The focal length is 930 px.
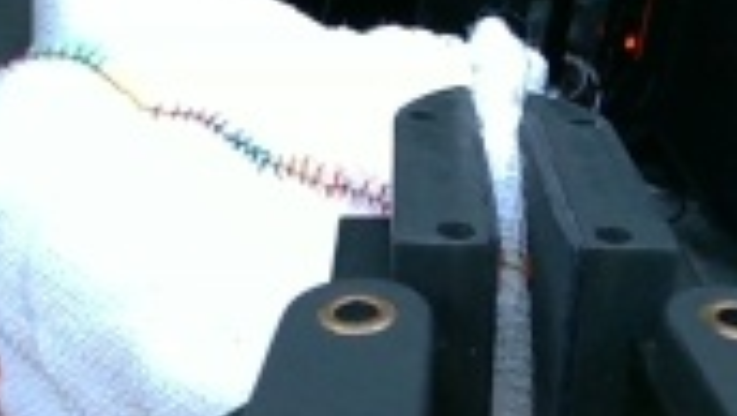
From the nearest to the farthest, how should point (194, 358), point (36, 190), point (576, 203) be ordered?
1. point (576, 203)
2. point (194, 358)
3. point (36, 190)

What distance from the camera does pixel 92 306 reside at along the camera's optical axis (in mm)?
147

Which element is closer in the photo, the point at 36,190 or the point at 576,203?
the point at 576,203

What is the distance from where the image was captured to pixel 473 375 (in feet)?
0.27

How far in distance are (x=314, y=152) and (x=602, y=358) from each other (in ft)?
0.20

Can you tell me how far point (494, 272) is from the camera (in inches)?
3.16

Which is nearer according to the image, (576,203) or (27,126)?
(576,203)

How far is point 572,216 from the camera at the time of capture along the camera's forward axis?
8.2cm

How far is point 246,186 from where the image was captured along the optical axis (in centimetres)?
13.2

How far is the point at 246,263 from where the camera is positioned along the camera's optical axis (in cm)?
12.5

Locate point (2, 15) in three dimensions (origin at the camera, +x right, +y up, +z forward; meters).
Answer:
(-0.061, 0.032, 0.157)

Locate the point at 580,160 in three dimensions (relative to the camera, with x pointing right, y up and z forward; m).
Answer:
(0.021, 0.005, 0.092)

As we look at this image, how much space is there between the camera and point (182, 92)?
15.4 centimetres

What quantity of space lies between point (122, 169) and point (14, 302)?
3.0 cm

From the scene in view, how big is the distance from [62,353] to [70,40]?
2.12 inches

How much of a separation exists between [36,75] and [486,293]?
0.11m

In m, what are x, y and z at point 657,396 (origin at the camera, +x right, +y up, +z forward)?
(0.023, -0.015, 0.073)

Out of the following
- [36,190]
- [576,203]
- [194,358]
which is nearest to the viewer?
[576,203]

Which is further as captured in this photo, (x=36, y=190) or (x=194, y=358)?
(x=36, y=190)

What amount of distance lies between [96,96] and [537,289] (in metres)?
0.10

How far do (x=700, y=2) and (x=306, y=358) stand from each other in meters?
1.88

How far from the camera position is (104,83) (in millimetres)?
159

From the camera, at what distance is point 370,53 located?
5.85 inches
